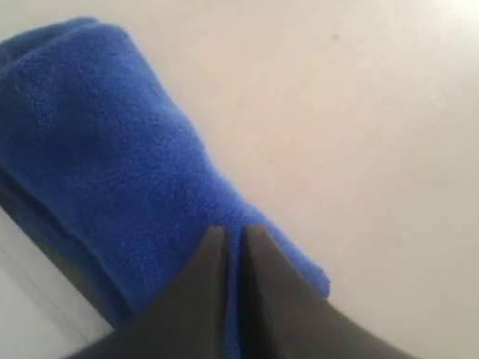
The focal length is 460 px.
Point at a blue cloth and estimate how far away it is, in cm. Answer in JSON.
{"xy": [76, 136], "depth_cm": 17.1}
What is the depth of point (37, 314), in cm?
18.2
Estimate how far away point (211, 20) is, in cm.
24.3
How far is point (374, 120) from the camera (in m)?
0.250
